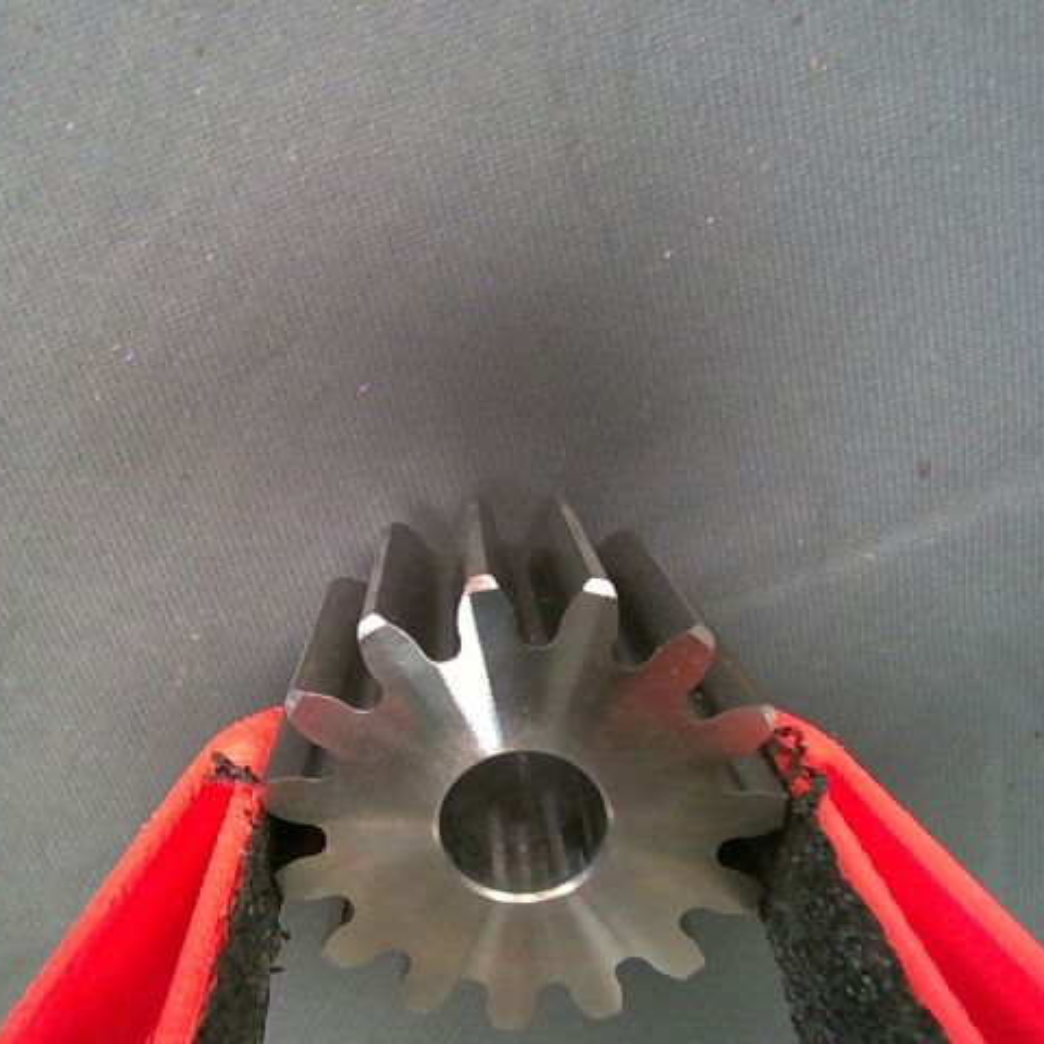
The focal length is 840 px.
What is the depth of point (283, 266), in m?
0.102
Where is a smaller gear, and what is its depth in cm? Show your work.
Pixel: (533, 818)
Opposite edges: (460, 982), (606, 543)
Span in the image = √((606 - 460)² + (982 - 543)²) = 463 px
Real span ≈ 4.9 cm
Depth = focal length × real span / span in the image = 840 × 4.9 / 463 = 8.9 cm
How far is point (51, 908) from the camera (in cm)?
13.5
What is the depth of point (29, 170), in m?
0.096
